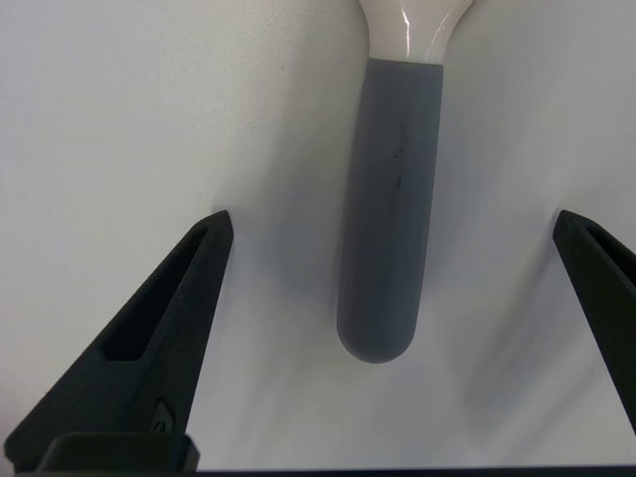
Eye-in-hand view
- the peeler at (386, 212) depth from viewpoint: 0.103 metres
- the surface at (374, 83)/the surface at (216, 158) farther from lens: the surface at (216, 158)
- the surface at (328, 89) range from camera: 0.109 metres
- closer to viewer the surface at (132, 385) vs the surface at (555, 167): the surface at (132, 385)
- the surface at (3, 399) camera depth: 0.168 metres
- the surface at (301, 83) depth (from camera): 0.109 metres
